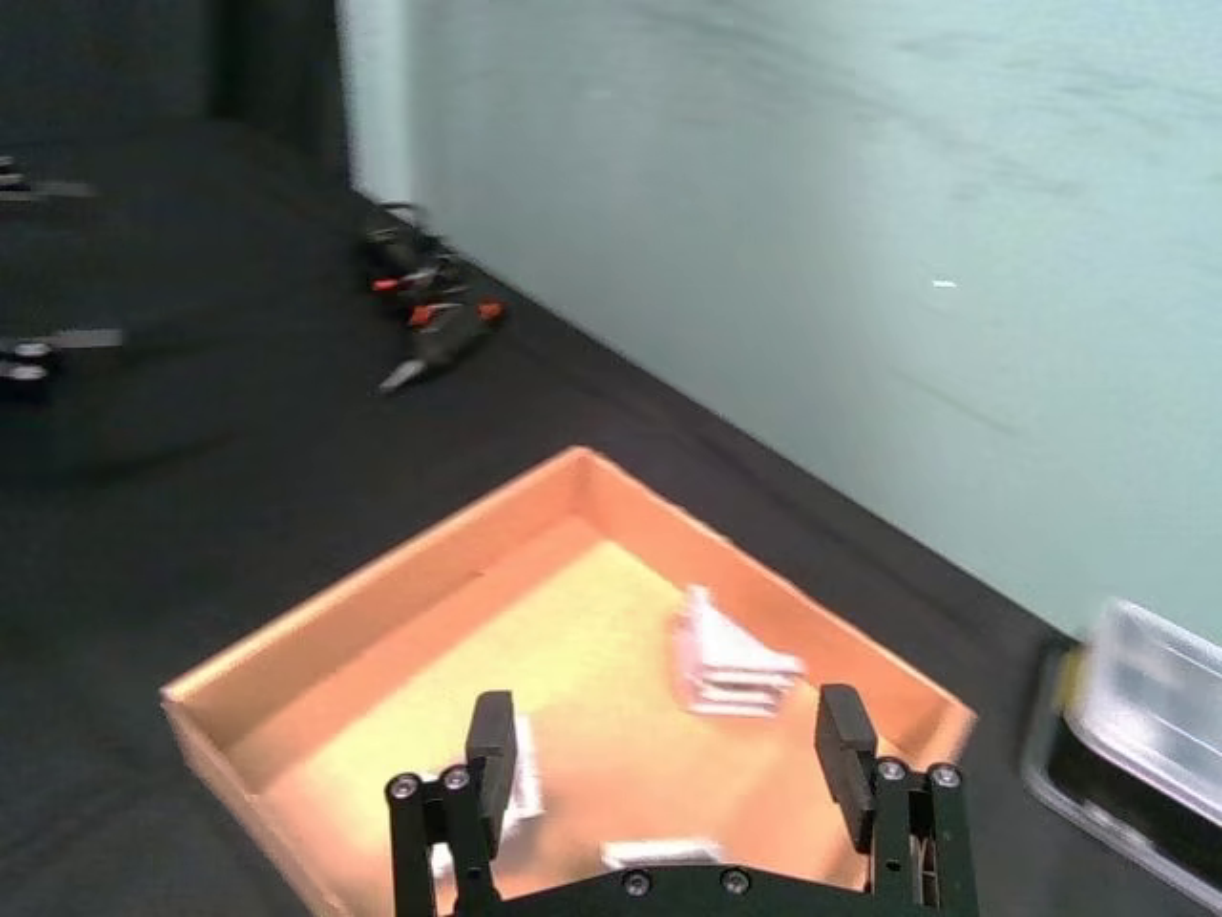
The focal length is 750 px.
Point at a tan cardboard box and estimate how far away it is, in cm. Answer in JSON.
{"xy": [545, 591], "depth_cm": 34.0}
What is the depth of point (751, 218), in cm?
70.8
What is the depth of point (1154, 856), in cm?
28.6
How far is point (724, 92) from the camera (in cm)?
67.7
